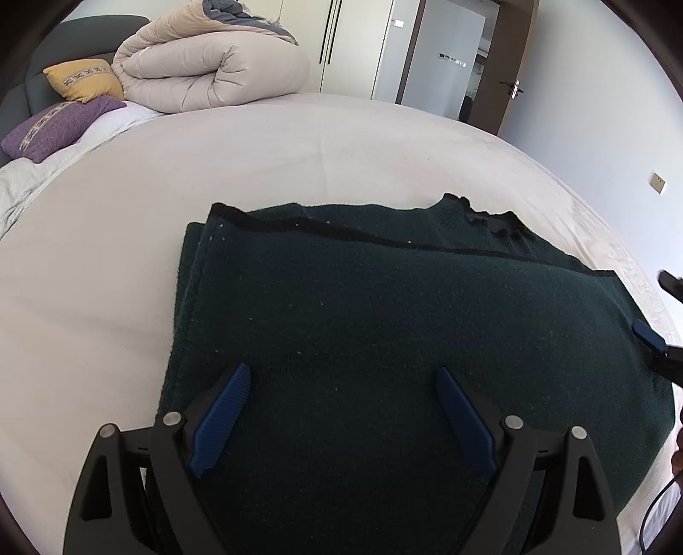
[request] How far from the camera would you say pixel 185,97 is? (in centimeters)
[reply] 51.2 centimeters.
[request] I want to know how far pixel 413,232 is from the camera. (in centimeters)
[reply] 18.6 centimeters.
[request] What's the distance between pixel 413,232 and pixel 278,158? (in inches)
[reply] 7.5 inches.
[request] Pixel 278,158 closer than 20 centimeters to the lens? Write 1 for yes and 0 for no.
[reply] 0
